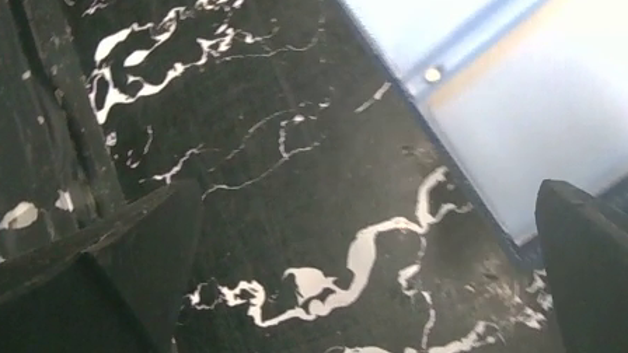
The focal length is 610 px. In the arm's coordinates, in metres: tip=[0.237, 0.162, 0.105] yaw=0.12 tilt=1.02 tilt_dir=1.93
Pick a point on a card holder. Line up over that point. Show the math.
Card holder: pixel (569, 74)
Where the gripper would land: (454, 186)
Gap right in the image ≈ 0.045 m
Gap up in the image ≈ 0.038 m
Image right, in the arm's axes = (cos(yaw), sin(yaw)) = (cos(0.12), sin(0.12)) = (0.993, 0.120)
Image up, in the arm's axes = (-sin(yaw), cos(yaw)) = (-0.120, 0.993)
Move = gap right × image right + gap up × image up = 0.045 × (0.993, 0.120) + 0.038 × (-0.120, 0.993) = (0.040, 0.043) m
New position = tip + move = (0.237, 0.162) + (0.040, 0.043) = (0.277, 0.205) m
Distance to move = √(0.040² + 0.043²) = 0.059 m
Lined up already (within 0.02 m)? 0.059 ≥ 0.02, so no
